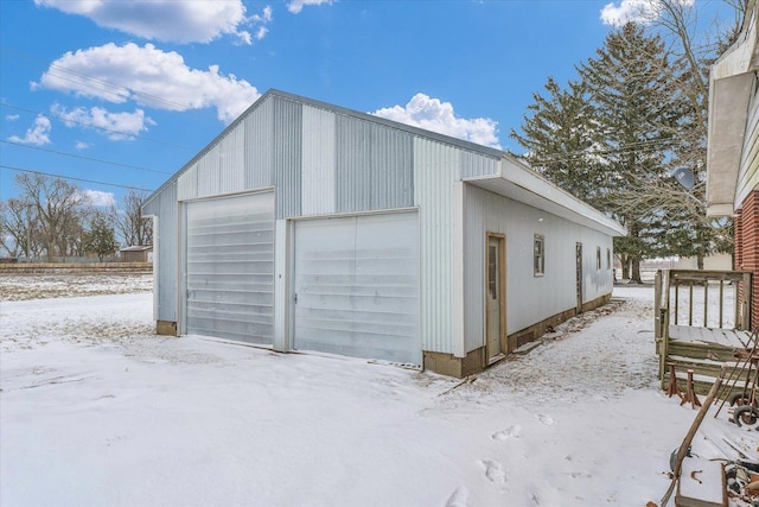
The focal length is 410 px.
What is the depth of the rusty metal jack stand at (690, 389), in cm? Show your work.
Opposite edges: (691, 369), (683, 405)
True span ≈ 36.1 cm
Span in pixels = sqrt((691 - 683)^2 + (405 - 369)^2) = 37 px
Depth = focal length * true span / span in pixels = 410 * 36.1 / 37 = 400.0 cm
